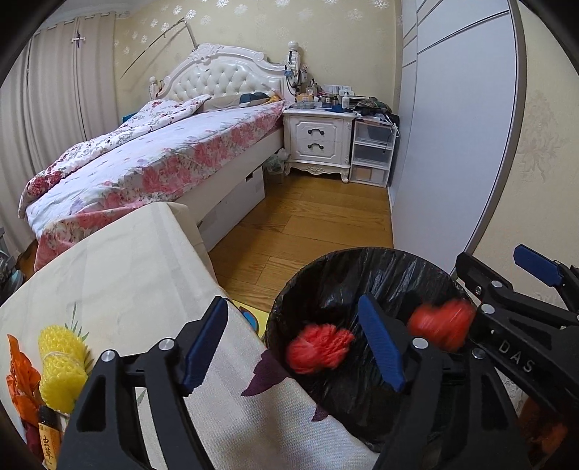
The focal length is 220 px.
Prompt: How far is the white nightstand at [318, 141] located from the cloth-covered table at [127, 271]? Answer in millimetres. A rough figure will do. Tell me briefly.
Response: Around 1629 millimetres, point to point.

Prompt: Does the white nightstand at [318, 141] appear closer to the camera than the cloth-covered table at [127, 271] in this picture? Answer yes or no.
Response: No

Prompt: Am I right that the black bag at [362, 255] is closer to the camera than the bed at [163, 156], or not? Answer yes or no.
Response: Yes

